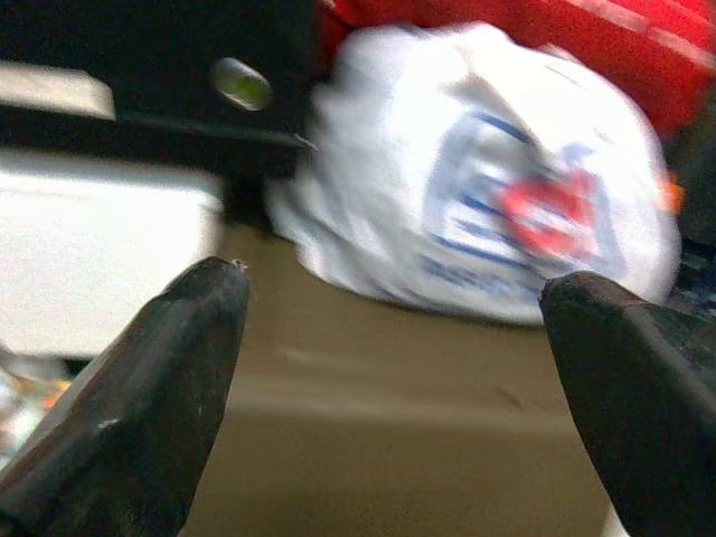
Locate the white bag with one point. Return JSON. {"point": [492, 179]}
the depth at point (132,345)? [mm] Return JSON. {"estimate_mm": 63}
